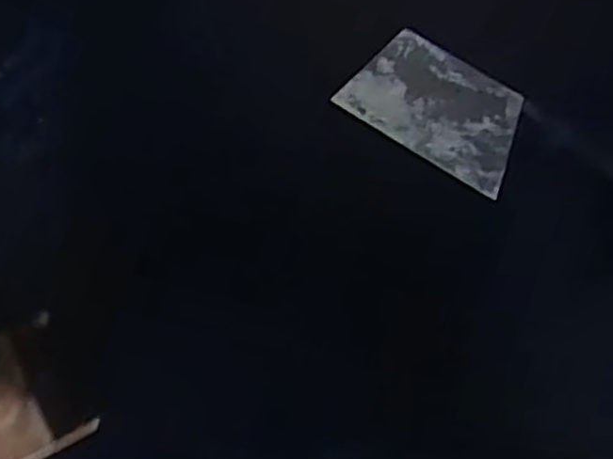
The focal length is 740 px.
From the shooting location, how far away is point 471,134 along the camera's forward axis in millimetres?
611

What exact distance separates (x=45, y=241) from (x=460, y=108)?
34.7 centimetres

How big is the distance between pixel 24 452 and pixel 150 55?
0.32m

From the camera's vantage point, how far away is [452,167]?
59.5 cm

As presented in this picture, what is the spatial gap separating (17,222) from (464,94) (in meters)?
0.37

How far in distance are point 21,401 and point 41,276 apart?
99 mm

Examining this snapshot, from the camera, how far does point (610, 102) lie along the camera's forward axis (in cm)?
64.0

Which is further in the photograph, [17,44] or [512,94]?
[512,94]

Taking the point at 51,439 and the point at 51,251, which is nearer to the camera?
the point at 51,439

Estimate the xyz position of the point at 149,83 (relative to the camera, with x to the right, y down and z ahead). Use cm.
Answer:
(-12.7, -11.9, 59.3)

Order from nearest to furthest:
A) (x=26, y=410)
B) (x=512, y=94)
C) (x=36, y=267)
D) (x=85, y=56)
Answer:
1. (x=26, y=410)
2. (x=36, y=267)
3. (x=85, y=56)
4. (x=512, y=94)

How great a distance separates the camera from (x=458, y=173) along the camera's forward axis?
23.38 inches

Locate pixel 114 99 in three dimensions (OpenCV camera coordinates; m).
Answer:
(-0.150, -0.102, 0.568)

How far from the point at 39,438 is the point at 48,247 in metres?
0.14

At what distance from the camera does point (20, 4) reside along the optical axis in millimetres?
569

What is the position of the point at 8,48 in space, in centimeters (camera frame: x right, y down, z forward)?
(-22.8, -13.9, 55.4)

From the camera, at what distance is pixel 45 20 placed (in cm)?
56.4

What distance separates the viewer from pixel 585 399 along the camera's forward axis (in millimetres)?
559

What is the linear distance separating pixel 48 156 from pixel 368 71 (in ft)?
0.87

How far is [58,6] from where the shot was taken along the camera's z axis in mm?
567

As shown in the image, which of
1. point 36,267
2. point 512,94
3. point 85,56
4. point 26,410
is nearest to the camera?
point 26,410

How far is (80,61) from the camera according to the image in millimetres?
561

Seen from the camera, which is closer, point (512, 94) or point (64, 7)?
point (64, 7)
